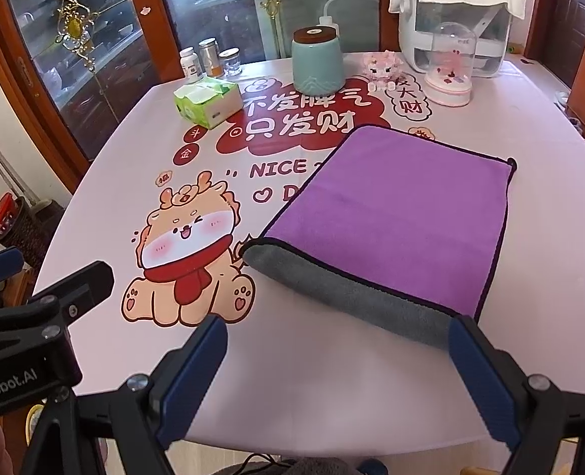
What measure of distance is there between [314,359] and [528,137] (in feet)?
1.833

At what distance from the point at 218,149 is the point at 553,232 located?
0.587m

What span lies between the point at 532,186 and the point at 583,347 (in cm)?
27.2

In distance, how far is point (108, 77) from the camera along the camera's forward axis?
4.226ft

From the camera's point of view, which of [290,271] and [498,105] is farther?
[498,105]

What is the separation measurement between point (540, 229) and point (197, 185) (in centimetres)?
55.0

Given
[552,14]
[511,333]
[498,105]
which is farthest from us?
[552,14]

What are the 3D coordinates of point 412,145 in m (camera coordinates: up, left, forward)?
(0.153, -0.195, 0.464)

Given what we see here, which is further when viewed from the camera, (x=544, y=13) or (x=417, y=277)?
(x=544, y=13)

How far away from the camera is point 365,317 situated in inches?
12.65

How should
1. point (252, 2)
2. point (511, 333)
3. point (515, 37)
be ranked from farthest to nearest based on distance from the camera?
1. point (515, 37)
2. point (252, 2)
3. point (511, 333)

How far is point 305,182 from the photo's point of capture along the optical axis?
459 millimetres

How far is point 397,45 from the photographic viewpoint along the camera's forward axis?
709mm

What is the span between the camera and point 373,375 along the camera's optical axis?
0.954 ft

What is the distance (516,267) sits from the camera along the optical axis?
0.316 metres

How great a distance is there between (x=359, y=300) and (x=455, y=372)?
0.136 metres

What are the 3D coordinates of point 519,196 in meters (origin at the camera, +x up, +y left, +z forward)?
(0.063, -0.345, 0.375)

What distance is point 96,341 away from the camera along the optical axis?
1.213 ft

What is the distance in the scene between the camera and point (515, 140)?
17.49 inches

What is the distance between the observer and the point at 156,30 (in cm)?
69.6

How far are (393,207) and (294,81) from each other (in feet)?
1.300

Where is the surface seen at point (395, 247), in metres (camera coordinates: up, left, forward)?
(-0.013, -0.127, 0.366)

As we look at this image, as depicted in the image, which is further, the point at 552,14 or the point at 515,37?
the point at 515,37
